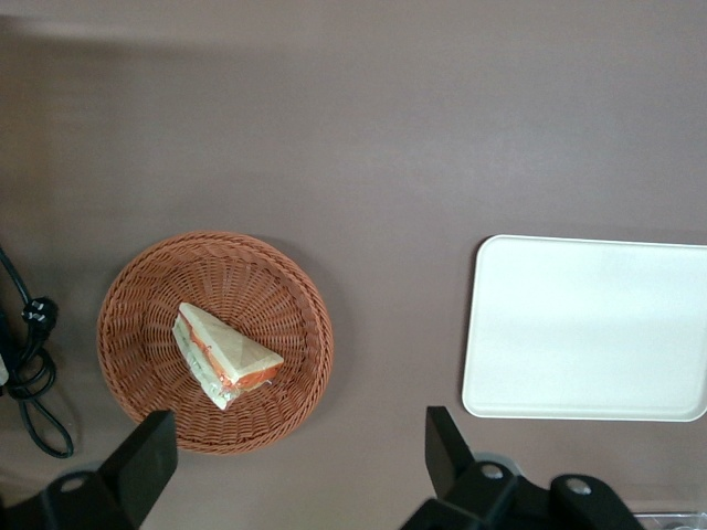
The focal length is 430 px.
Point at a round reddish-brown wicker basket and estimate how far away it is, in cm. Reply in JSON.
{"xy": [276, 285], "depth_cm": 56.5}
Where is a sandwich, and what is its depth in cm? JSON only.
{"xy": [223, 353], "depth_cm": 48.4}
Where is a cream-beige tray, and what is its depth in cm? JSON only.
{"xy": [584, 326], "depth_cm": 61.1}
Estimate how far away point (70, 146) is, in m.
0.540
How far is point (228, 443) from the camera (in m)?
0.566
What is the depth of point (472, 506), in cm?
9.1
